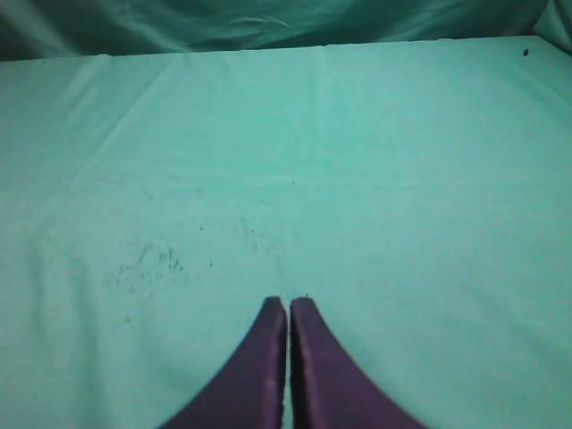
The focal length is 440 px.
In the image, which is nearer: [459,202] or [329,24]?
[459,202]

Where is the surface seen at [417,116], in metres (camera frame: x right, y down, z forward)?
(0.137, -0.086, 0.465)

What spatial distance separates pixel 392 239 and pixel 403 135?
150 millimetres

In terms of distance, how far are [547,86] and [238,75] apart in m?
0.377

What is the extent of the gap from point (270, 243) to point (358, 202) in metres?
0.084

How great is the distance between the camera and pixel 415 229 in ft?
1.101

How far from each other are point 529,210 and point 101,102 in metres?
0.512

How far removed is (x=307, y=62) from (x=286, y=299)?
413 millimetres

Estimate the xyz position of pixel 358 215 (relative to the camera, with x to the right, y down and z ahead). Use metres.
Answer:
(0.057, 0.014, 0.354)

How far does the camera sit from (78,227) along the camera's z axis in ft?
1.250

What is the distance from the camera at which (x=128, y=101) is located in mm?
575

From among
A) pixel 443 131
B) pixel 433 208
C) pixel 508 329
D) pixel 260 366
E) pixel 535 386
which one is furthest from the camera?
pixel 443 131

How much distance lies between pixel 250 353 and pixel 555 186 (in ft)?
1.160

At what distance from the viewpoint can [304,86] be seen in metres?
0.557

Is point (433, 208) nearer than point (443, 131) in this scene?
Yes

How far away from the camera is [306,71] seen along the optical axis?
592 millimetres

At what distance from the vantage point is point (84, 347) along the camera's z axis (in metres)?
0.285

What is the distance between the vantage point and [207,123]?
0.506m

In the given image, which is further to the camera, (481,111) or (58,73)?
(58,73)

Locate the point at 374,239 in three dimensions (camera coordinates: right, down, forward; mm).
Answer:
(65, 31, 332)

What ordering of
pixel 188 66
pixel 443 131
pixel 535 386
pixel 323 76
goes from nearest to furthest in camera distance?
1. pixel 535 386
2. pixel 443 131
3. pixel 323 76
4. pixel 188 66

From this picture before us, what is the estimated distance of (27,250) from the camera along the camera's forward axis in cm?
36.4

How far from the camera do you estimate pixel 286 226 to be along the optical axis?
0.354m
